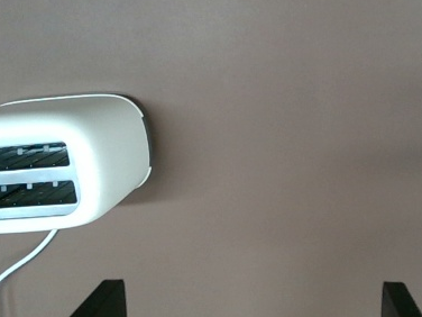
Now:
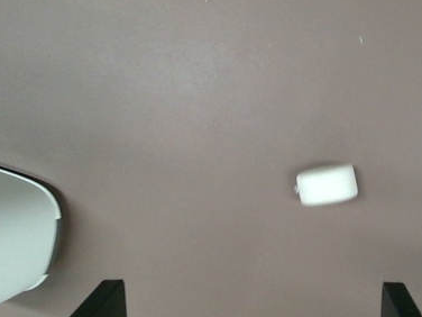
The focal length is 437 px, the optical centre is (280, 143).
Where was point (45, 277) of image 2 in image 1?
[150, 169]
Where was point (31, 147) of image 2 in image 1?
[92, 68]
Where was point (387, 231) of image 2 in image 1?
[416, 22]
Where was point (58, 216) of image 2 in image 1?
[141, 114]
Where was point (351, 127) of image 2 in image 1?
out of view
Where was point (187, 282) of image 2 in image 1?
[268, 128]
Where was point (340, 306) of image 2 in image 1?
[397, 98]
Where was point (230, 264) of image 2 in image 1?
[298, 100]
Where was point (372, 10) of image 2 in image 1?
out of view
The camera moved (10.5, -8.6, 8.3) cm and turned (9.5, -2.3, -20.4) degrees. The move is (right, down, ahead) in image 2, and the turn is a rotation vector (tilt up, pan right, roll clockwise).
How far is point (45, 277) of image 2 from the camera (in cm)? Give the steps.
Same point in image 1: (150, 169)
Lens distortion: small
Without the rotation = (150, 169) rotated by (-9.5, 2.3, 20.4) degrees = (153, 196)
Parallax in x = 153 - 45 = 108 px
Pixels from centre = 153 - 280 = -127 px
Depth = (focal length * move right - pixels from centre * move ahead) / parallax = (437 * 10.5 - (-127) * 8.3) / 108 = (4588.5 - (-1054.1)) / 108 = 5642.6 / 108 = 52.2 cm
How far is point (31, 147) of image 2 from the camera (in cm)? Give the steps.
Same point in image 1: (92, 68)
Lens distortion: small
Without the rotation = (92, 68) rotated by (-9.5, 2.3, 20.4) degrees = (140, 85)
Parallax in x = 140 - 31 = 109 px
Pixels from centre = 140 - 280 = -140 px
Depth = (focal length * move right - pixels from centre * move ahead) / parallax = (437 * 10.5 - (-140) * 8.3) / 109 = (4588.5 - (-1162)) / 109 = 5750.5 / 109 = 52.8 cm
